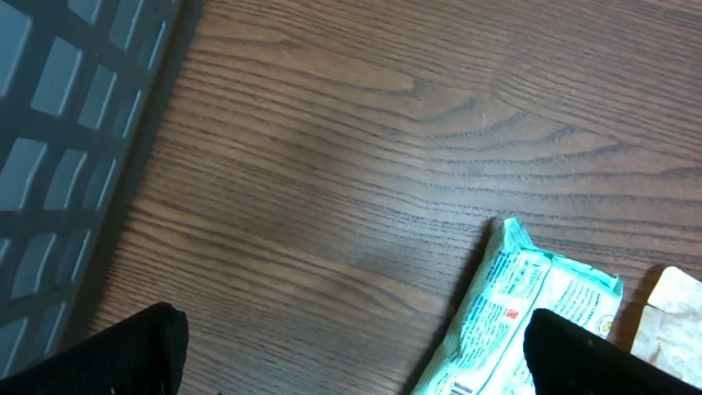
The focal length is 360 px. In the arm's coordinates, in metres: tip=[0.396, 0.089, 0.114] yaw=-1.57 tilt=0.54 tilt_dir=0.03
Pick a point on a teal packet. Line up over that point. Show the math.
Teal packet: pixel (528, 279)
Going straight down, the gripper lands at: (353, 271)
Offset right in the image ~ 0.091 m
Offset up in the image ~ 0.001 m
Image right, in the arm's axes = (cos(yaw), sin(yaw)) = (cos(-1.57), sin(-1.57)) = (0.001, -1.000)
Image up, in the arm's axes = (-sin(yaw), cos(yaw)) = (1.000, 0.001)
Move = offset right * image right + offset up * image up = 0.091 * (0.001, -1.000) + 0.001 * (1.000, 0.001) = (0.001, -0.091) m
Target = tip + move = (0.396, 0.089) + (0.001, -0.091) = (0.397, -0.002) m
Length of the move = sqrt(0.001**2 + (-0.091)**2) = 0.091 m
Lined up before the move (within 0.02 m)? 0.091 >= 0.02, so no
